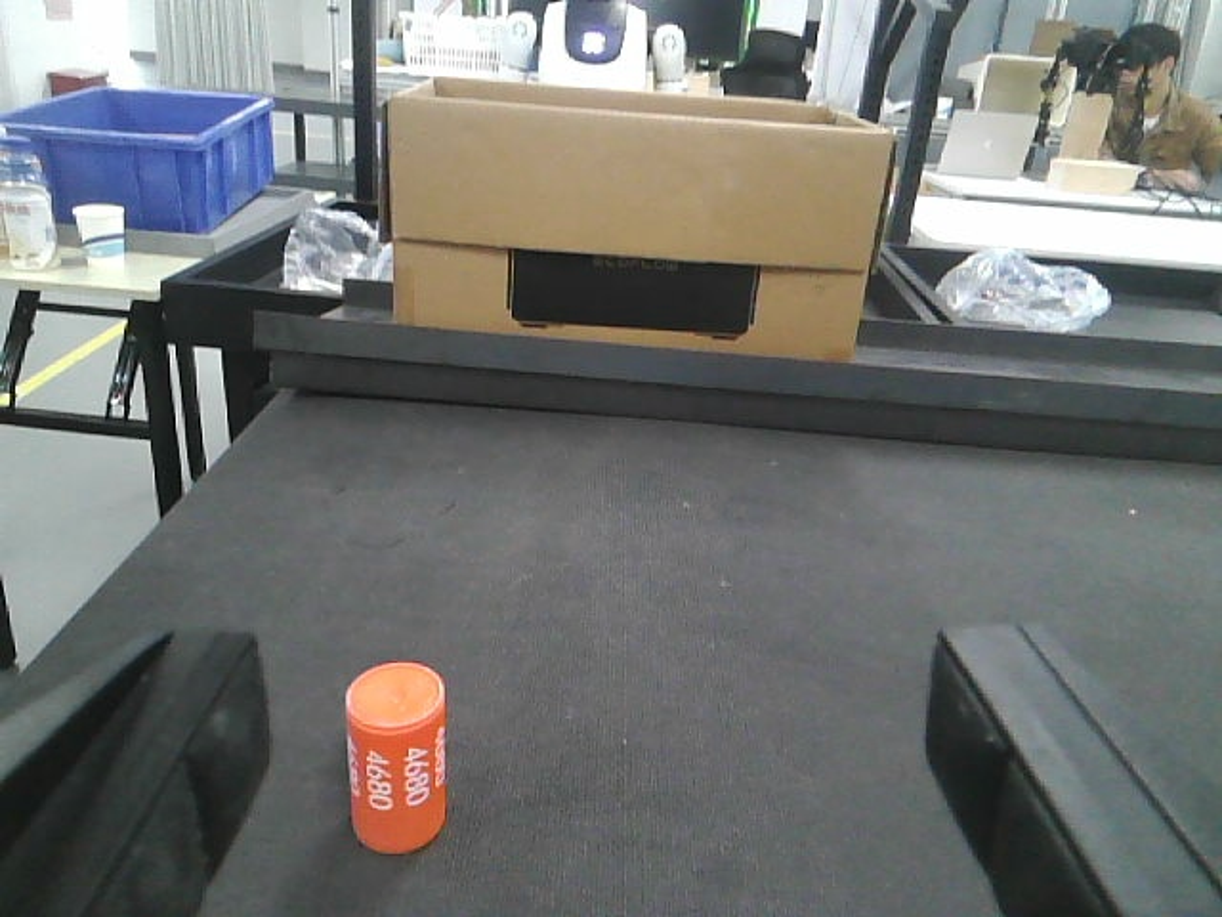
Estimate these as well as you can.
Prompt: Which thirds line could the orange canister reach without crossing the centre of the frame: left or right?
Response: left

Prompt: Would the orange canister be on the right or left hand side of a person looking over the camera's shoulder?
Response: left

